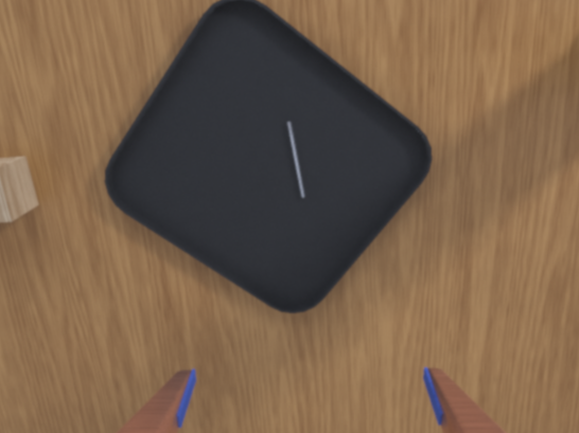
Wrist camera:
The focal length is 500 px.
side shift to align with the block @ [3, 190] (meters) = left by 0.212
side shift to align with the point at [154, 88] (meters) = left by 0.113
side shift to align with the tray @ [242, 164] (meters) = left by 0.051
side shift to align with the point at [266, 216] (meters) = left by 0.034
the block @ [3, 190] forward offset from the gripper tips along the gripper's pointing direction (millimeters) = 213
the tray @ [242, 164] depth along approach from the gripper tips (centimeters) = 25.0
